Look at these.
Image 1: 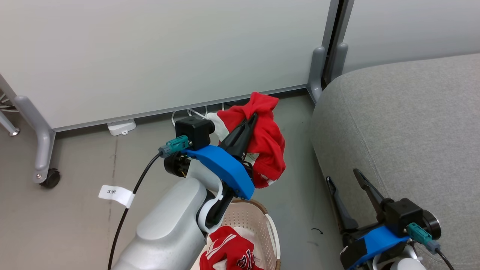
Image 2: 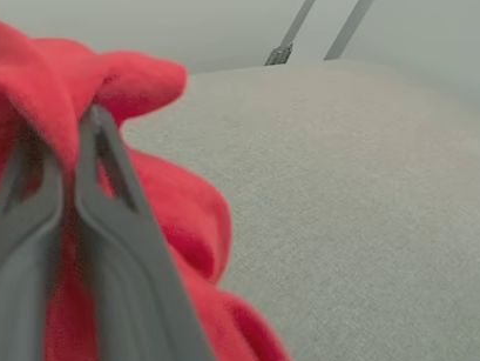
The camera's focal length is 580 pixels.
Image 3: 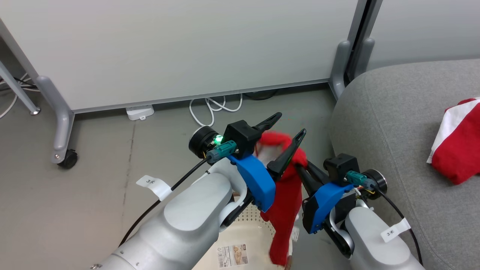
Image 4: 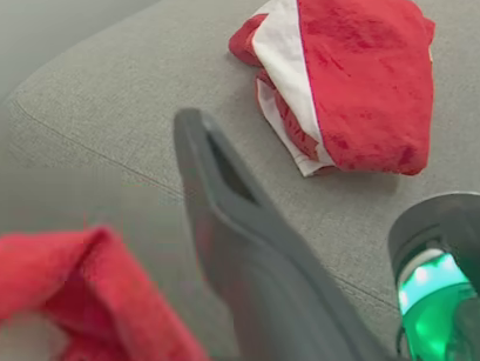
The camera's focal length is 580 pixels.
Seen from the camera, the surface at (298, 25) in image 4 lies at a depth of 45.0 cm.
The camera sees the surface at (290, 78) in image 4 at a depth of 43.6 cm.
